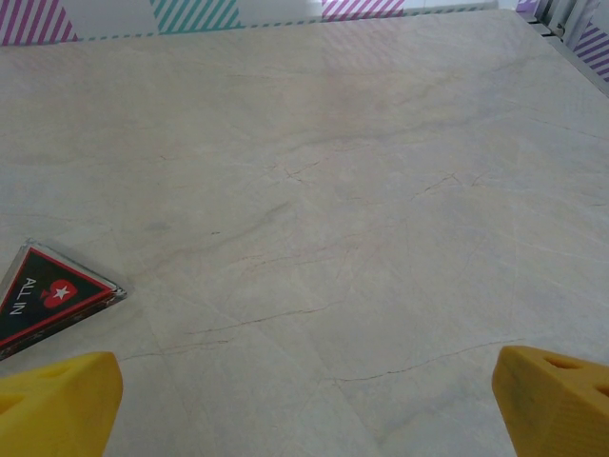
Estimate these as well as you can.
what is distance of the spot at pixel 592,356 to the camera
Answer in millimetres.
156 millimeters
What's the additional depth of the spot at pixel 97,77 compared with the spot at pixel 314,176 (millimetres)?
92 millimeters
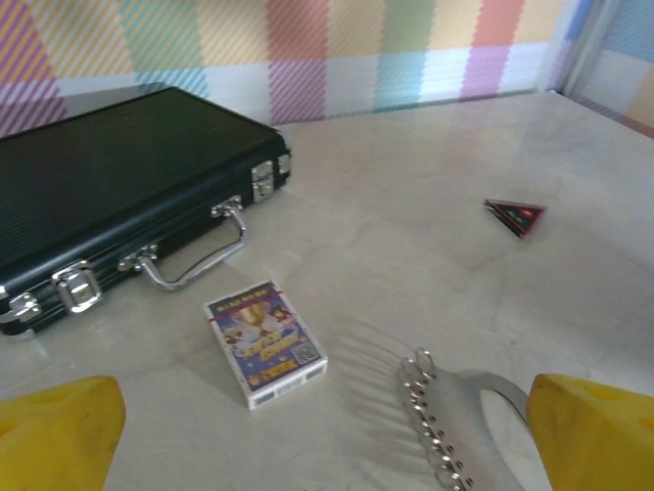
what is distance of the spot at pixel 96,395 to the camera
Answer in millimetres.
85 millimeters
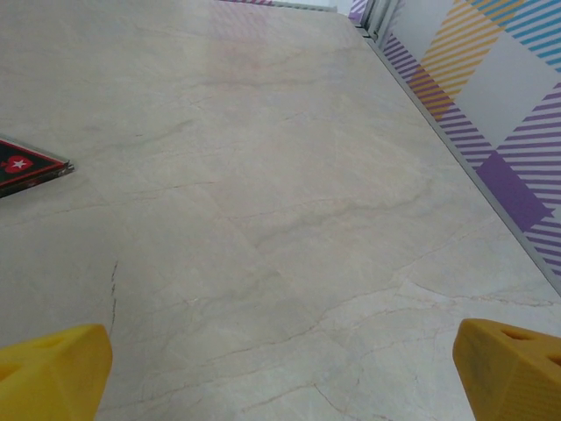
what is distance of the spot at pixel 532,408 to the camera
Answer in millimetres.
67 millimeters
